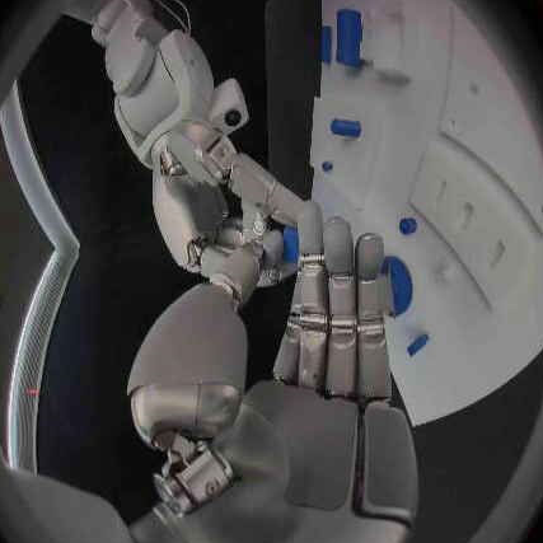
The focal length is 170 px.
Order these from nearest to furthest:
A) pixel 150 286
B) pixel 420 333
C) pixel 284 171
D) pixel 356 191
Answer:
pixel 420 333
pixel 356 191
pixel 284 171
pixel 150 286

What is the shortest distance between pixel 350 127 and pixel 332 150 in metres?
0.074

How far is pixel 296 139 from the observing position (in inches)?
15.77

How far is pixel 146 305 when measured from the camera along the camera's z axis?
785mm

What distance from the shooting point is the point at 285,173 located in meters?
0.541

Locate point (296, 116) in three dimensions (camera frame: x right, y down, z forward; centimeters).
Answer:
(6.5, -30.9, 36.8)

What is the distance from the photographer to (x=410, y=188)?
141 millimetres

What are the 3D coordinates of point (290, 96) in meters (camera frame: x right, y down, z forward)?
(0.052, -0.367, 0.368)

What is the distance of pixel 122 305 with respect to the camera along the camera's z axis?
2.619ft

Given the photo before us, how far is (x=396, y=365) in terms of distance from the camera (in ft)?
0.643

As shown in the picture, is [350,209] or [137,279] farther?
[137,279]

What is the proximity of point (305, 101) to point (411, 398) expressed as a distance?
472 millimetres

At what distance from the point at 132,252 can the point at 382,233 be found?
56.42 inches

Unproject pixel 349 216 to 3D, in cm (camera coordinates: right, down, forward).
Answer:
(12.7, -7.3, 26.5)

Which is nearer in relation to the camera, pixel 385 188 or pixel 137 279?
pixel 385 188

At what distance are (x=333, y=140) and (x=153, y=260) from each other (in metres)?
1.125

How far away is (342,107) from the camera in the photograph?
194 mm

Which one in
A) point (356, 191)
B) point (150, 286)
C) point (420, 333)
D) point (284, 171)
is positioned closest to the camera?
point (420, 333)

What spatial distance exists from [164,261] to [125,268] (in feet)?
1.232

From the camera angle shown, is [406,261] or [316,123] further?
[316,123]

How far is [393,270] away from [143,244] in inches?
55.07

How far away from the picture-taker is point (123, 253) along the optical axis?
1042 mm

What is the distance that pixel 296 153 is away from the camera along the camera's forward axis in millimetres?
419
